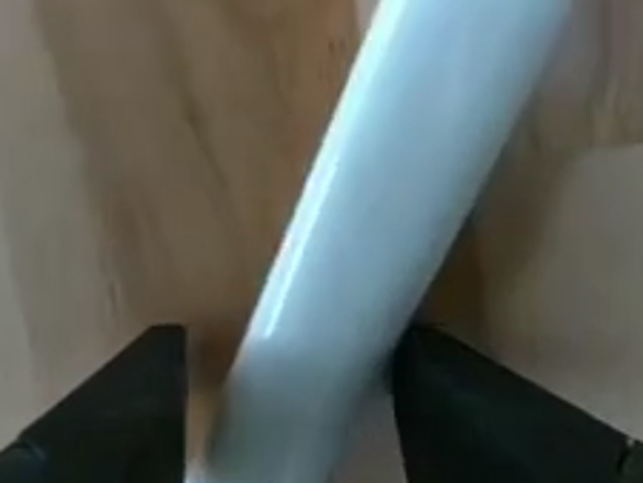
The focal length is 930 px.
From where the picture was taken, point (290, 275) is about 100 mm away.
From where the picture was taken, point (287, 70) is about 102 mm away.
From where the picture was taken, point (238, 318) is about 110 mm away.
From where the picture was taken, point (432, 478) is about 95 mm away.
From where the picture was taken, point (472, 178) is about 99 mm away.
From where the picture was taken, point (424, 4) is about 96 mm away.
